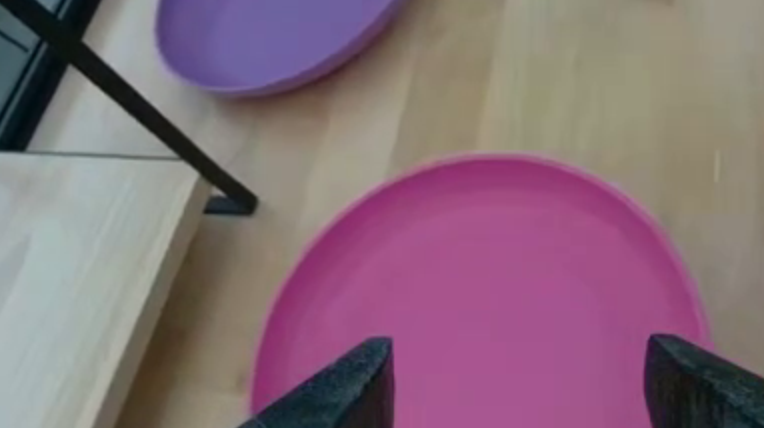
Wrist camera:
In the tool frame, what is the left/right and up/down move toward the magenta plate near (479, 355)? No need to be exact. Left: 4 mm / down: 78 mm
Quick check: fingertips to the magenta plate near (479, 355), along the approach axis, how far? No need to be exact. 152 mm
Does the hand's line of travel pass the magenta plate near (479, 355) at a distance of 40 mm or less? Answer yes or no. No
